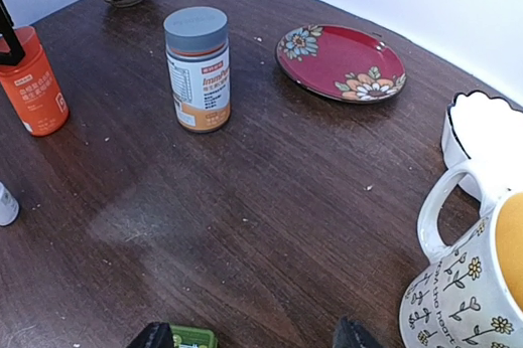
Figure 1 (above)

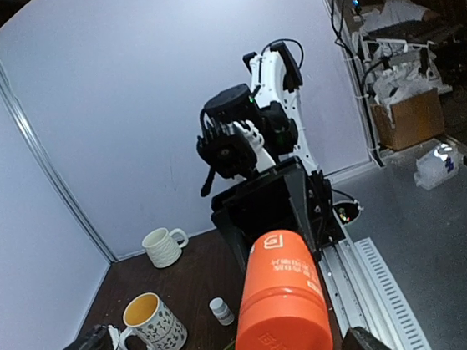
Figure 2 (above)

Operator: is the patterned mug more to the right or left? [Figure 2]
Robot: left
